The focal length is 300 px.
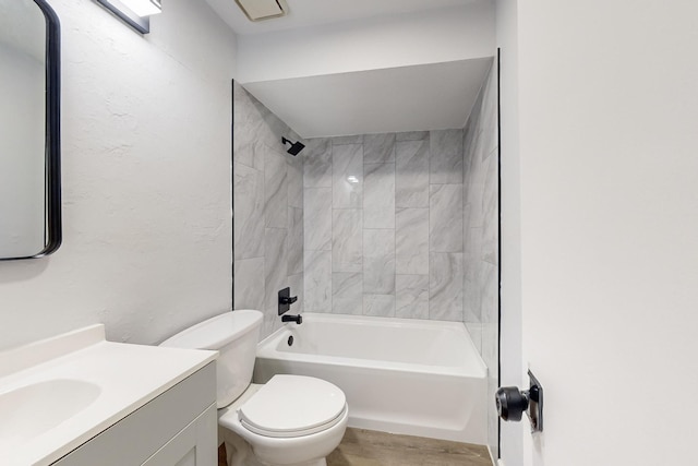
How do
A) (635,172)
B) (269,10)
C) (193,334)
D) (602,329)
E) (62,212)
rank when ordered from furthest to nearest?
(269,10), (193,334), (62,212), (602,329), (635,172)

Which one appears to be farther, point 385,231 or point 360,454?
point 385,231

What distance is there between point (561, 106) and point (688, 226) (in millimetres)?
274

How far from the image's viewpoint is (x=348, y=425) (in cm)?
185

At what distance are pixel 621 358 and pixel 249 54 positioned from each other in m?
2.12

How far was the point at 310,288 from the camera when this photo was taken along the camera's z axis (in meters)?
2.86

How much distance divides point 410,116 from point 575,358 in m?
2.22

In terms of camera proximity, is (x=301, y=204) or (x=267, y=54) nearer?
(x=267, y=54)

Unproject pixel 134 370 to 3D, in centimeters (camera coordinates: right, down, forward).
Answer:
(-58, 37, 82)

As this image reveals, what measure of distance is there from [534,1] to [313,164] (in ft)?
8.06

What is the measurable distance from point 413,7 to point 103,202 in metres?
1.67

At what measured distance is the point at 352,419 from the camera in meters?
1.84

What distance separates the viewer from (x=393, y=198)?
2713mm

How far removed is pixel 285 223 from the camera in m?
2.49

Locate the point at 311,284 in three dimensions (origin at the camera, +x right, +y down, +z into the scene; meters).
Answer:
(-0.36, 0.48, 2.86)

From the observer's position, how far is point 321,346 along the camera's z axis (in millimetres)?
2600

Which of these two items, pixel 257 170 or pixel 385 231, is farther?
pixel 385 231

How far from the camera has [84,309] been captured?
3.26ft

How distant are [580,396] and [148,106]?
1576 mm

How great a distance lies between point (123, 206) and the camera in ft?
3.70

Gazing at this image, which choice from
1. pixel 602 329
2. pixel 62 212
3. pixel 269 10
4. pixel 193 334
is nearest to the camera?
pixel 602 329

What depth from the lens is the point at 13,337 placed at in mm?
817

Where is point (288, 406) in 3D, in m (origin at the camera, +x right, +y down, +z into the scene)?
(-0.26, 0.75, 1.32)
